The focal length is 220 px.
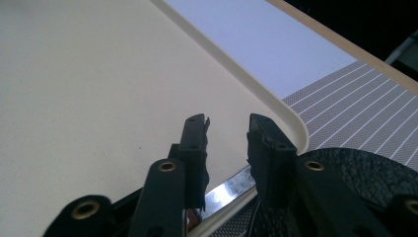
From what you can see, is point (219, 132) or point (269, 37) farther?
point (269, 37)

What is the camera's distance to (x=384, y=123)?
24.9cm

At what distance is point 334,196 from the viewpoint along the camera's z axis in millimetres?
57

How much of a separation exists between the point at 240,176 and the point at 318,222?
11.6 centimetres

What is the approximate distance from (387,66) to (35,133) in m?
0.504

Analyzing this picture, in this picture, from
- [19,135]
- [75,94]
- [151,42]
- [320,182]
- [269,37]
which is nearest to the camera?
[320,182]

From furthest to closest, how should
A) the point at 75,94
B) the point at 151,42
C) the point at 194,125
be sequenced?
1. the point at 151,42
2. the point at 75,94
3. the point at 194,125

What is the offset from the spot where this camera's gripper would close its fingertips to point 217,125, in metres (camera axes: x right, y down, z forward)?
(-0.001, 0.000, 0.089)

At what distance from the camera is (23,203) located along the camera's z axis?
0.135 m

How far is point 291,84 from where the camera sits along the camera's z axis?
26.3cm

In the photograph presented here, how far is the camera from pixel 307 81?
0.273 meters

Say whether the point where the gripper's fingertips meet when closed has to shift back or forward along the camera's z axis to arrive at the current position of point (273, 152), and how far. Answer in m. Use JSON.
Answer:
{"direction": "back", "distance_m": 0.038}

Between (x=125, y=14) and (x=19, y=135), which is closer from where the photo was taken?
(x=19, y=135)

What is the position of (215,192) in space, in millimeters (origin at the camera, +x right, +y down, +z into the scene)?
(5, 54, 156)

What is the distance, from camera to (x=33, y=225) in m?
0.128

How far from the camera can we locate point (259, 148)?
3.44 inches

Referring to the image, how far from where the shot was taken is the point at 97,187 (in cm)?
14.8

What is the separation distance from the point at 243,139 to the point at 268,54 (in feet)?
0.516

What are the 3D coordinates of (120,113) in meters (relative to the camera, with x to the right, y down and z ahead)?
(-0.077, -0.004, 0.189)

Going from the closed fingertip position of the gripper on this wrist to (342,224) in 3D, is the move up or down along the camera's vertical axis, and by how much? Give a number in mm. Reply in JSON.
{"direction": "down", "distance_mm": 18}

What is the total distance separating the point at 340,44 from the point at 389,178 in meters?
0.297

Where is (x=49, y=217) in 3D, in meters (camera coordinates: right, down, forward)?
(-0.099, 0.062, 0.132)

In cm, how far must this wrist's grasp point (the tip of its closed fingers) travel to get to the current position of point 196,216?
6.7

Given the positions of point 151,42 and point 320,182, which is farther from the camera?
point 151,42

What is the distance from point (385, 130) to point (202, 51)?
0.231 meters

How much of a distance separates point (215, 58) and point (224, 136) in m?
0.109

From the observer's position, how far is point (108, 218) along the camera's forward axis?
0.055 meters
